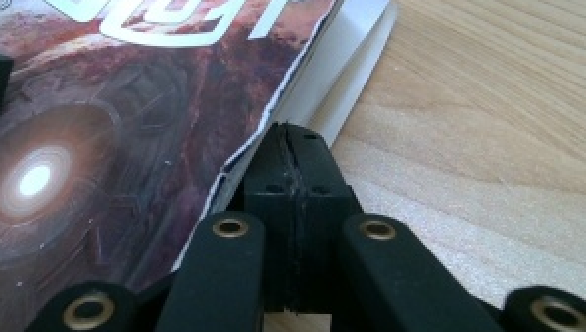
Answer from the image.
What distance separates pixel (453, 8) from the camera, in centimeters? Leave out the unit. 15
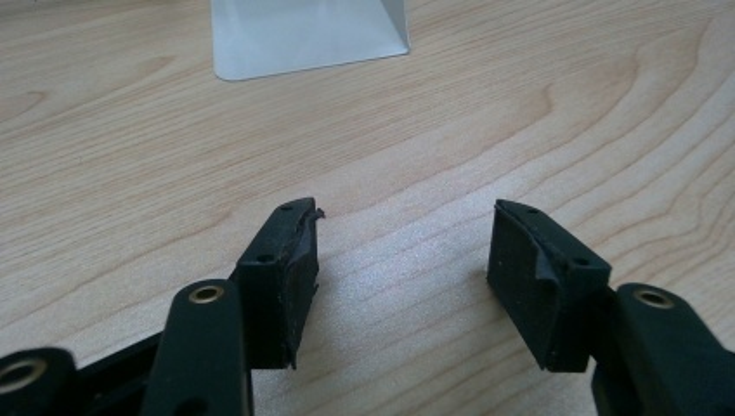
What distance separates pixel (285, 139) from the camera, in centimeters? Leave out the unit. 14
